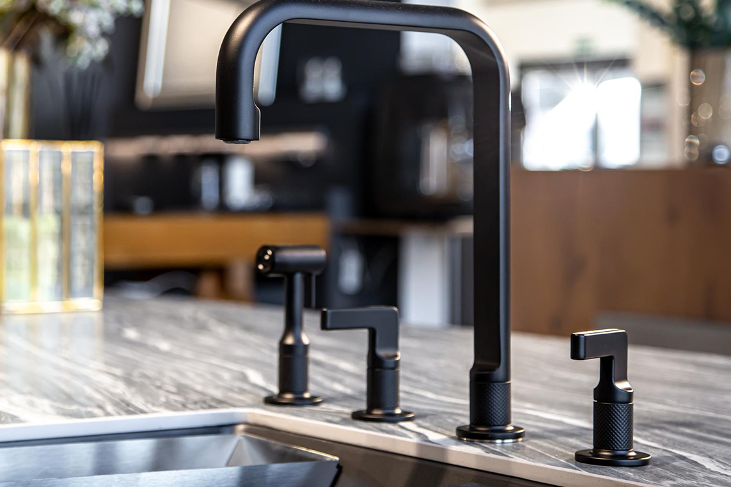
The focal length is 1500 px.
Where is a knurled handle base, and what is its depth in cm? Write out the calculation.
Position in the image: (613, 438)
Endpoints: (609, 403), (614, 465)
Apparent size = √((614 − 609)² + (465 − 403)²) = 62 px
Actual size ≈ 4.5 cm
Distance from the camera = focal length × actual size ÷ apparent size = 1500 × 4.5 ÷ 62 = 108.9 cm
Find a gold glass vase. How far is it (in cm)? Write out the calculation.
Position in the image: (27, 225)
Endpoints: (24, 312), (32, 141)
Apparent size = √((32 − 24)² + (312 − 141)²) = 171 px
Actual size ≈ 24.3 cm
Distance from the camera = focal length × actual size ÷ apparent size = 1500 × 24.3 ÷ 171 = 213.2 cm
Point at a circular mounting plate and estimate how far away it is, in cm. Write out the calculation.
Position in the image: (613, 457)
Endpoints: (573, 456), (652, 459)
Apparent size = √((652 − 573)² + (459 − 456)²) = 79 px
Actual size ≈ 5.6 cm
Distance from the camera = focal length × actual size ÷ apparent size = 1500 × 5.6 ÷ 79 = 106.3 cm
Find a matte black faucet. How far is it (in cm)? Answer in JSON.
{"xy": [485, 160], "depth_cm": 112.8}
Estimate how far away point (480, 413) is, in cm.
114.9
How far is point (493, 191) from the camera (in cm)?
112.0
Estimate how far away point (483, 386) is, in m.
1.134
